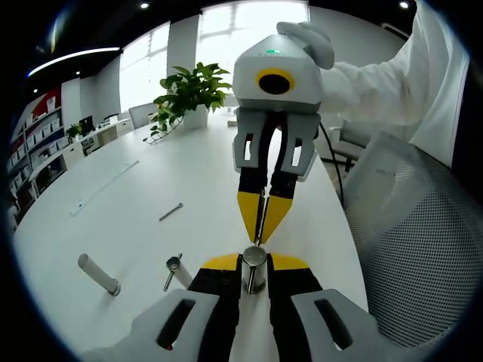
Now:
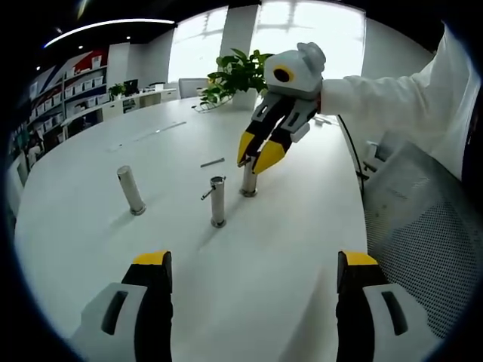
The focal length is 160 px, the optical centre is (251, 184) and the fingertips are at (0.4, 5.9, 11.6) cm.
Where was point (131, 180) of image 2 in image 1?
[93, 266]
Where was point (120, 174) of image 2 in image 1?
[81, 265]
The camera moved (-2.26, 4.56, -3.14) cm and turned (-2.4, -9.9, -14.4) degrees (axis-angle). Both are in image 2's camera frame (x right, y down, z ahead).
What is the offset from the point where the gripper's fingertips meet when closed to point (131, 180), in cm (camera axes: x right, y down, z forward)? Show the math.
In image 1: (93, 266)
Lens distortion: too large to triangulate
Estimated depth ≈ 15.0 cm
Right of the camera ≈ -14.2 cm
Down from the camera ≈ -0.5 cm
From the fingertips = (right, down, depth) − fingertips = (-14.2, -0.5, 15.0) − (0.4, 5.9, 11.6) = (-14.6, -6.4, 3.4) cm
Is that point where the fingertips would close? no
